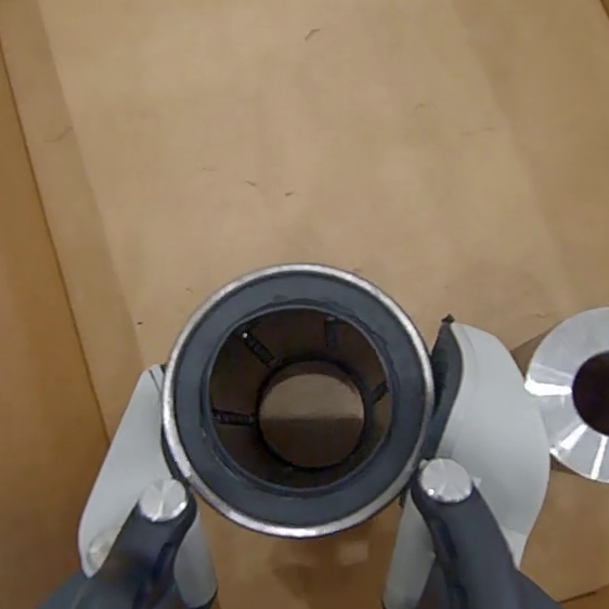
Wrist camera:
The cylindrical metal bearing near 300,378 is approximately 5.2 cm in width.
